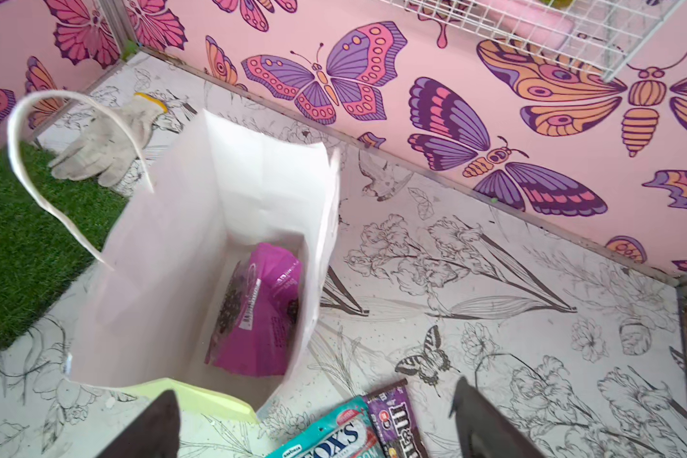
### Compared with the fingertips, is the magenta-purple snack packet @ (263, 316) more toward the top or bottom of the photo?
The magenta-purple snack packet @ (263, 316) is closer to the top edge than the fingertips.

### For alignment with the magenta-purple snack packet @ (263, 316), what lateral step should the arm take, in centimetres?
I'd say 6 centimetres left.

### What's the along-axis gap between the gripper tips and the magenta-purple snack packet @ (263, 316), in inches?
Approx. 8 inches.

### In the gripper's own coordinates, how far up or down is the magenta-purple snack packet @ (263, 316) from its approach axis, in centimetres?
Move 14 centimetres down.

